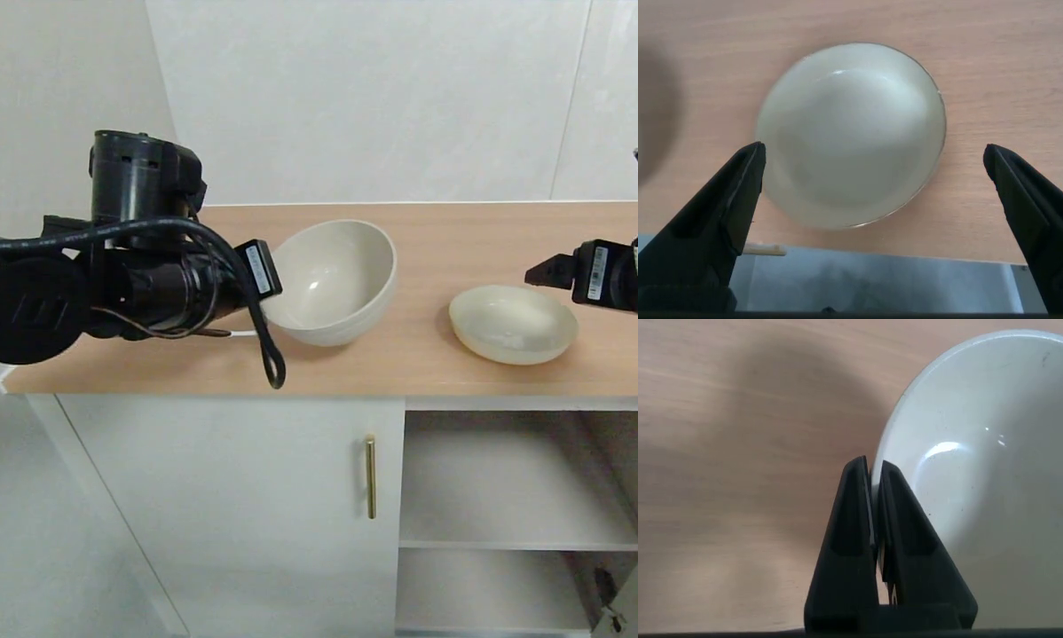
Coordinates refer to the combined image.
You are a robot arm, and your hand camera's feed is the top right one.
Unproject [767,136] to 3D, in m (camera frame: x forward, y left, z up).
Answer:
(0.254, 0.073, 0.021)

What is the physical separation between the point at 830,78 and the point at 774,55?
0.075 metres

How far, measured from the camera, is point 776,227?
22.2cm

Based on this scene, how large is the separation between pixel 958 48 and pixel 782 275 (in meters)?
0.952

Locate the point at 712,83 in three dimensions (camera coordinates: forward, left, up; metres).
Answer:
(0.298, 0.141, 0.079)

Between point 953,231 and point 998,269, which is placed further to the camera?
point 998,269

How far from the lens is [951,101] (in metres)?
0.228

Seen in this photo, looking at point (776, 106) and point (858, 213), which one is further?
point (776, 106)

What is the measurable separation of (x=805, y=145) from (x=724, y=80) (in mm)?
123

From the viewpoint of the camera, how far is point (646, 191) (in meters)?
0.264

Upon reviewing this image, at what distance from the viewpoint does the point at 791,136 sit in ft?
0.819

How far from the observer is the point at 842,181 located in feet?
0.733

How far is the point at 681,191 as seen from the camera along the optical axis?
0.256 meters

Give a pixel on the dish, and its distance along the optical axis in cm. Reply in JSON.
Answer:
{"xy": [852, 133], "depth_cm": 23.8}

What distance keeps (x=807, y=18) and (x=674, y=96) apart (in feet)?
0.528

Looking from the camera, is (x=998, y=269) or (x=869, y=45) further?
(x=998, y=269)

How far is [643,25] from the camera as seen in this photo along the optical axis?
1.204 ft

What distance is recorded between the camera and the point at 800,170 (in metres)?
0.235
